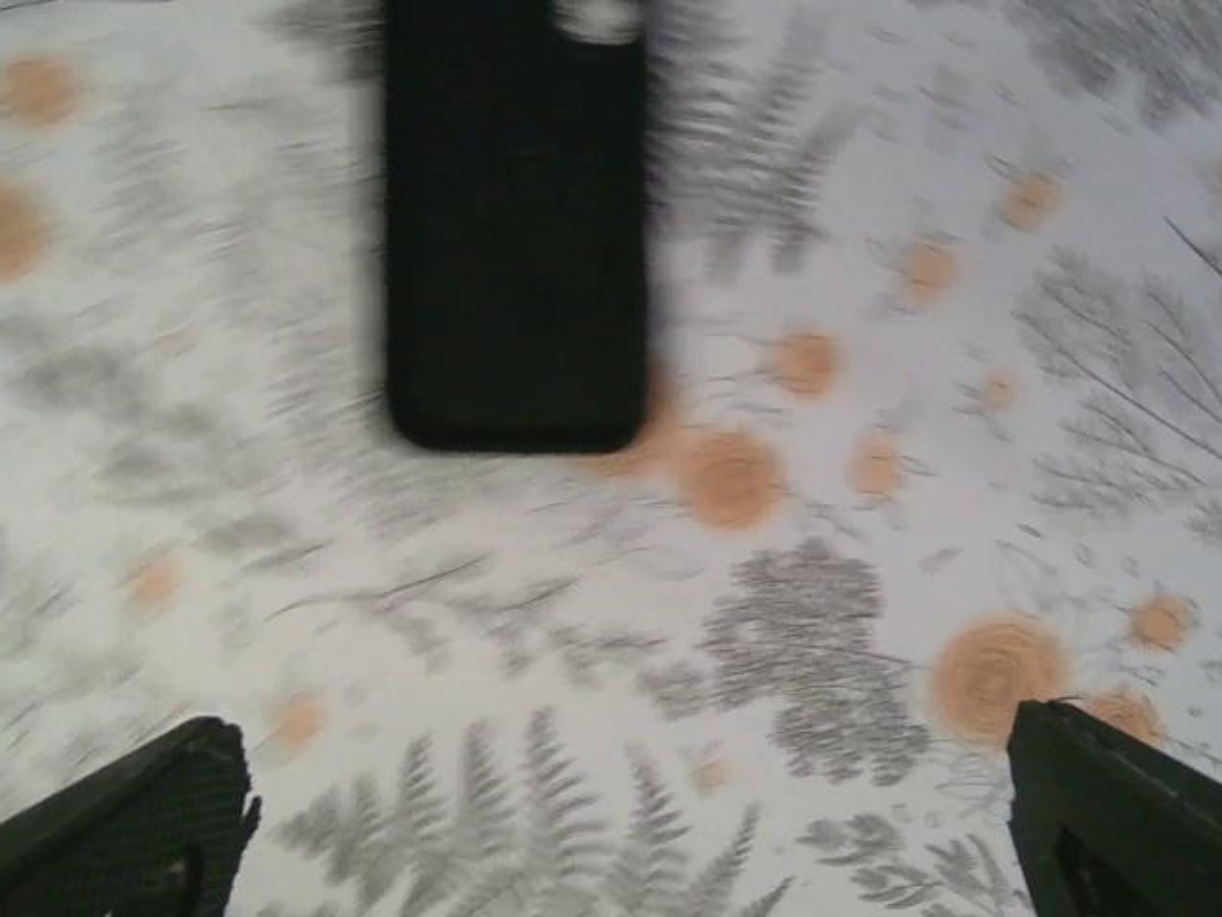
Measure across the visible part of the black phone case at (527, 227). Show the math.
True size ≈ 7.2 cm
Opposite edges: (382, 227), (646, 227)
Size in pixels = 646 - 382 = 264 px
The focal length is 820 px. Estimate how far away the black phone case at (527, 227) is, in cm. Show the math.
Distance = focal length · true size / size in pixels = 820 · 7.2 / 264 = 22.4 cm
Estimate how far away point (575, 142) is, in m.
0.223
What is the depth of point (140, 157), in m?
0.220
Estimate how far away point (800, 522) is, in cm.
24.1
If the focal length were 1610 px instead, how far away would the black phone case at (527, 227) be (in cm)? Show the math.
Distance = focal length · true size / size in pixels = 1610 · 7.2 / 264 = 43.9 cm
